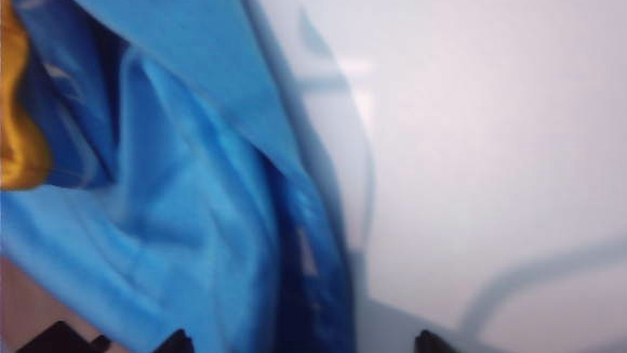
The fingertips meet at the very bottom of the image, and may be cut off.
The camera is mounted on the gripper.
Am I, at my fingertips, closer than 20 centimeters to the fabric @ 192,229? Yes
